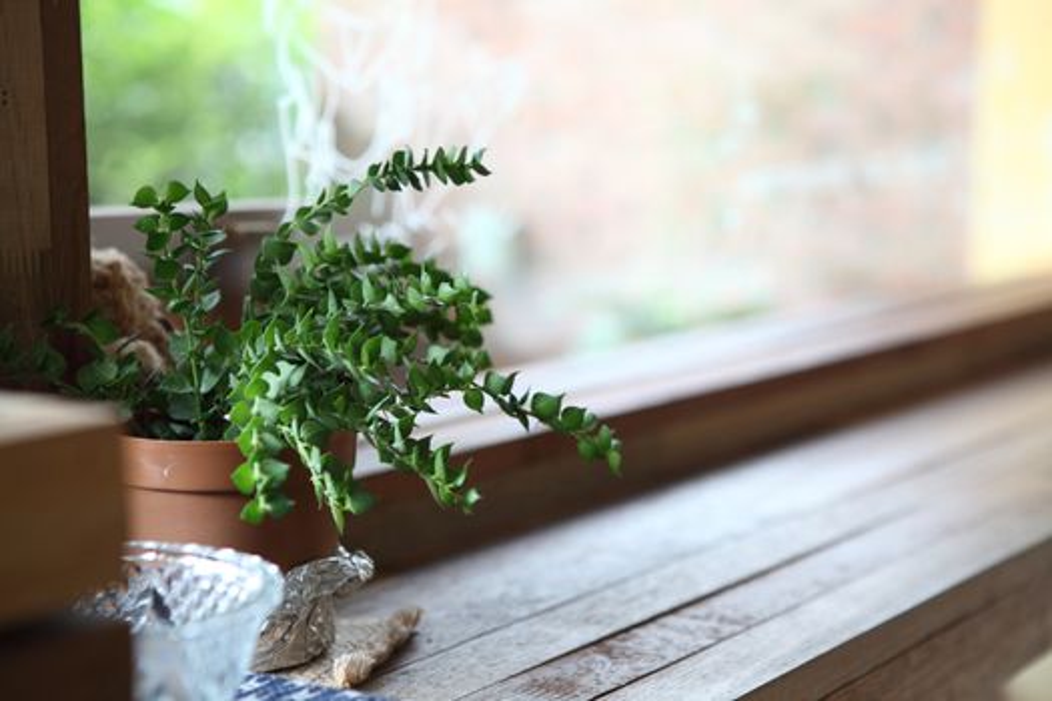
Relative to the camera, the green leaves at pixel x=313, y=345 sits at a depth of 100cm.
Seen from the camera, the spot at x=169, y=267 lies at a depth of 106cm.
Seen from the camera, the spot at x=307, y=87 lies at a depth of 140cm.
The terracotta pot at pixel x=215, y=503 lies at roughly 105cm from the camera.
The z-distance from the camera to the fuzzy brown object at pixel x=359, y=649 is 114cm.
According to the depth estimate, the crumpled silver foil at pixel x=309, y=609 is 111cm from the camera.
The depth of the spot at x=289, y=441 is 101cm.
